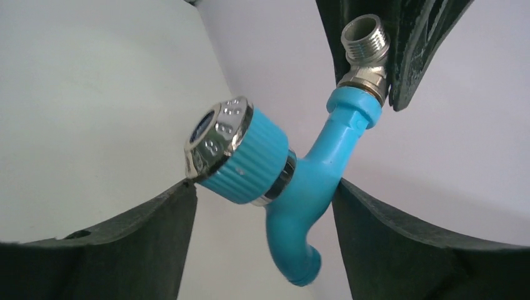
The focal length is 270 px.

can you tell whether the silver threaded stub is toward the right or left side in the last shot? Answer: right
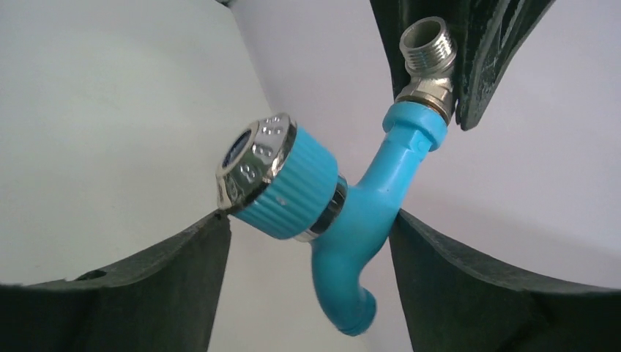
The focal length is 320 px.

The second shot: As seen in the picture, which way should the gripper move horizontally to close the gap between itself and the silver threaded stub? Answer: right
